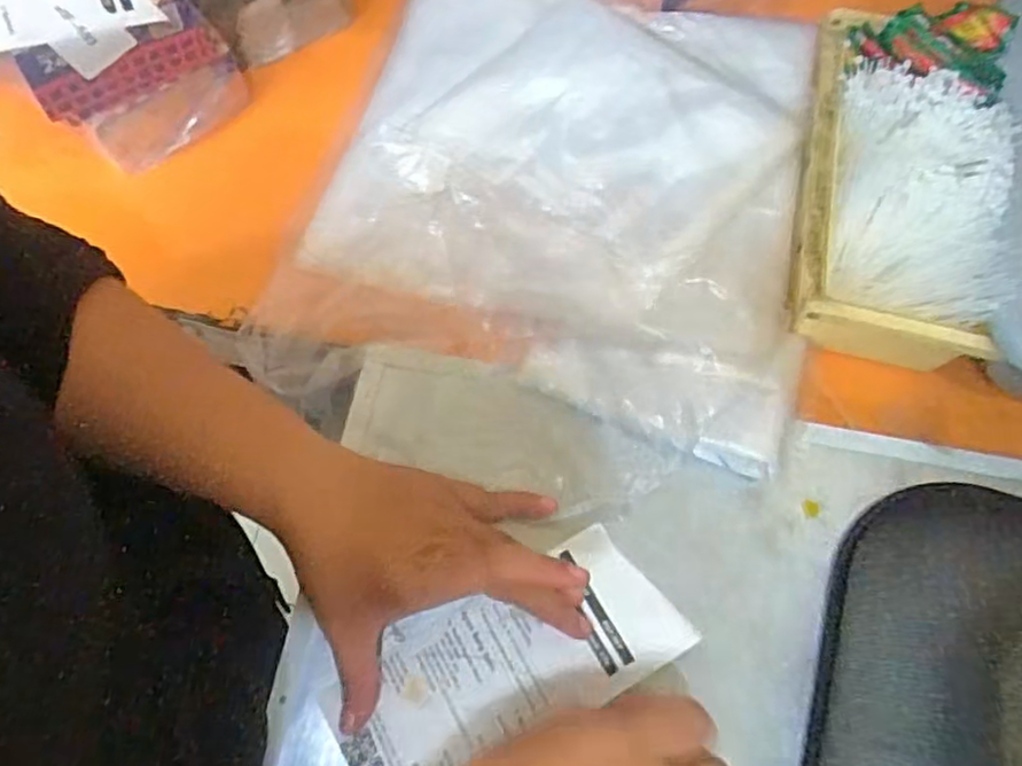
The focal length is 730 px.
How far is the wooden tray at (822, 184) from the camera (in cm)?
44.9
